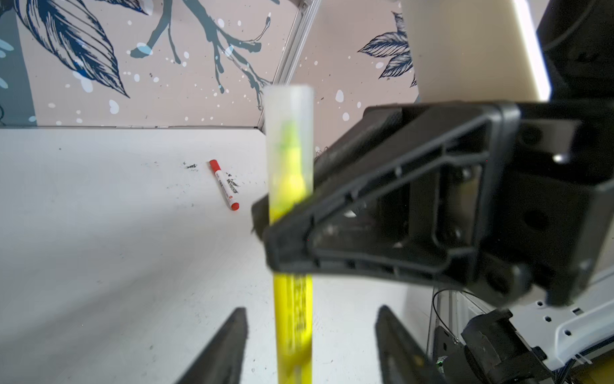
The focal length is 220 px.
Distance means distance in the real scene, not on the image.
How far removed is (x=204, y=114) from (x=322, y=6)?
0.461m

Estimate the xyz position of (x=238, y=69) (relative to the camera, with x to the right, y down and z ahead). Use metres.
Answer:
(-0.201, -0.336, 0.657)

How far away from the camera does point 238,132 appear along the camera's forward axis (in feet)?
2.351

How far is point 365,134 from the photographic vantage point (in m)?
0.093

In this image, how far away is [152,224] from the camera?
0.348 metres

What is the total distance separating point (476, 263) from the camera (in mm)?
85

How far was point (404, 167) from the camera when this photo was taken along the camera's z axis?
7.5 cm

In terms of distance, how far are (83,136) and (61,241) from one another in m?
0.232

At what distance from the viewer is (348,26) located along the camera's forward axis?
0.629 meters

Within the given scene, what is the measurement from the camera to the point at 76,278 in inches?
10.13

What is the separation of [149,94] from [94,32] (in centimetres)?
13.3

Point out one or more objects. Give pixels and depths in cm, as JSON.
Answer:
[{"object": "yellow pen", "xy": [292, 324], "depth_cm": 8.9}]

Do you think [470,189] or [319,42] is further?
[319,42]

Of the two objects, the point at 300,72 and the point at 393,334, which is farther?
the point at 300,72

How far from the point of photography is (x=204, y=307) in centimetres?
29.6

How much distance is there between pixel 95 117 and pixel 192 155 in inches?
7.62

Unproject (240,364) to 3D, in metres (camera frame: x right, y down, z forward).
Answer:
(-0.026, 0.063, 0.090)

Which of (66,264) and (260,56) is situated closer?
(66,264)
